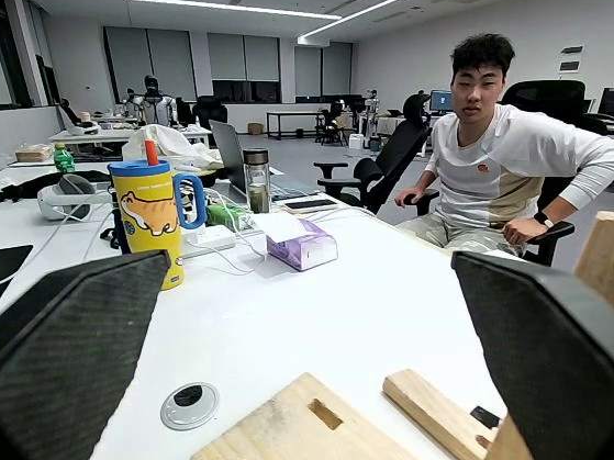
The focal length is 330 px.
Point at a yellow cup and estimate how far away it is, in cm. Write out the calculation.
Position in the image: (148, 192)
Edges: (153, 166), (182, 282)
Size in pixels = √((182 - 153)² + (282 - 166)²) = 120 px
Physical size ≈ 18.0 cm
Distance from the camera = focal length · physical size / size in pixels = 330 · 18.0 / 120 = 49.5 cm
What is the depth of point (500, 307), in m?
0.071
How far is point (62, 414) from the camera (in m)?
0.056
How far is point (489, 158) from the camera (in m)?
1.165
